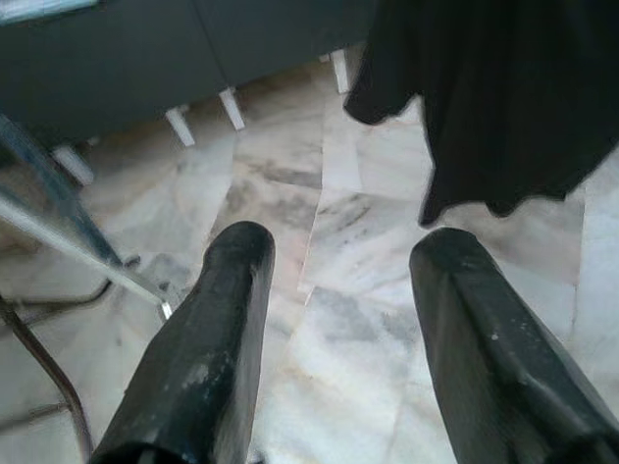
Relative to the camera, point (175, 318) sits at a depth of 6.8 cm.
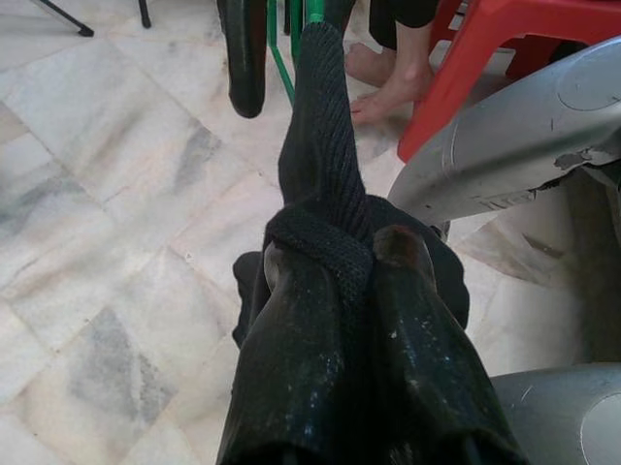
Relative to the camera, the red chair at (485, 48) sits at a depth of 69.7 cm.
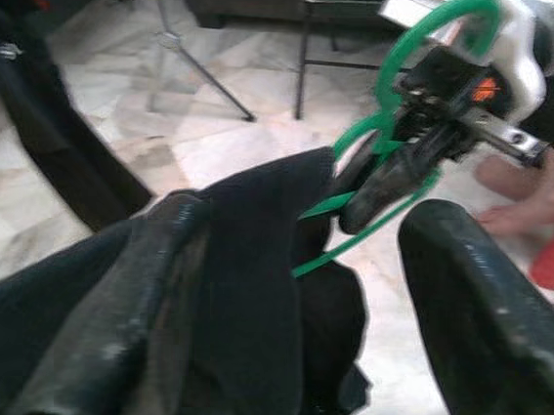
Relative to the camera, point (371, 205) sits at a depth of 21.8 cm.
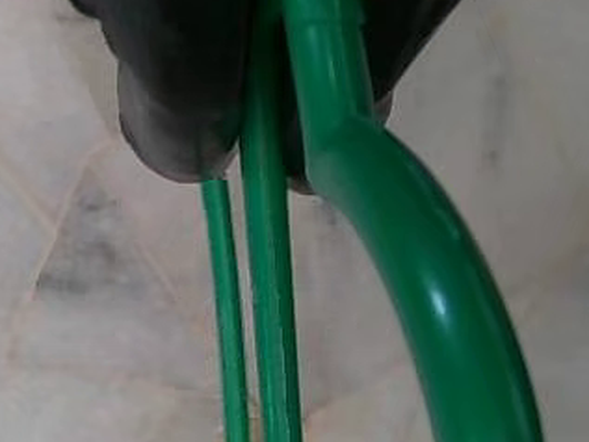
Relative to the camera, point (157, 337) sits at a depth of 66.1 cm.
